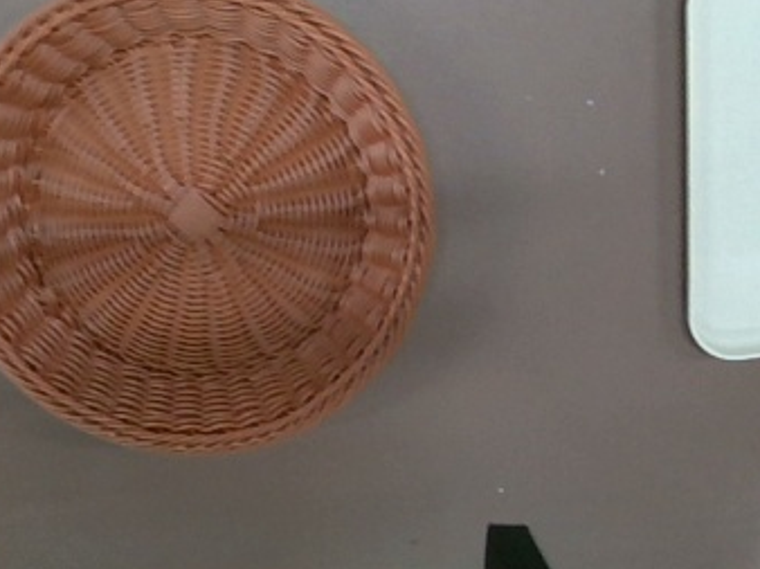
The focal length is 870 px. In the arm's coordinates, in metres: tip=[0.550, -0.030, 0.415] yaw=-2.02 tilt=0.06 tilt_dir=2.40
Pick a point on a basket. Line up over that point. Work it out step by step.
Basket: pixel (187, 212)
Going straight down, the gripper lands at: (287, 203)
Error right in the picture: about -0.064 m
Error up in the picture: about -0.005 m
Picture right, in the arm's axes = (cos(yaw), sin(yaw)) = (cos(-2.02), sin(-2.02)) = (-0.434, -0.901)
Picture up, in the arm's axes = (-sin(yaw), cos(yaw)) = (0.901, -0.434)
Move = error right * picture right + error up * picture up = -0.064 * (-0.434, -0.901) + (-0.005) * (0.901, -0.434) = (0.023, 0.060) m
Goal = tip + move = (0.550, -0.030) + (0.023, 0.060) = (0.573, 0.030) m
Length of the move = sqrt(0.023^2 + 0.060^2) = 0.064 m
Lined up already (within 0.02 m)? 0.064 >= 0.02, so no
